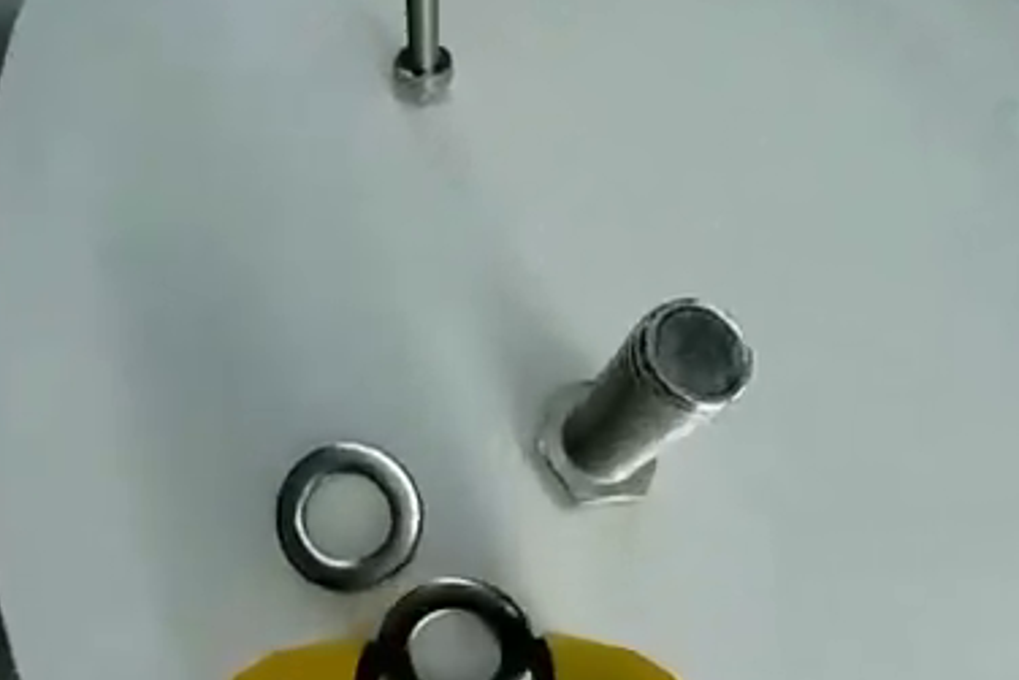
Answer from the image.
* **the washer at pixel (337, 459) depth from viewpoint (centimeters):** 13.9
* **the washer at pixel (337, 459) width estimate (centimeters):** 3.5
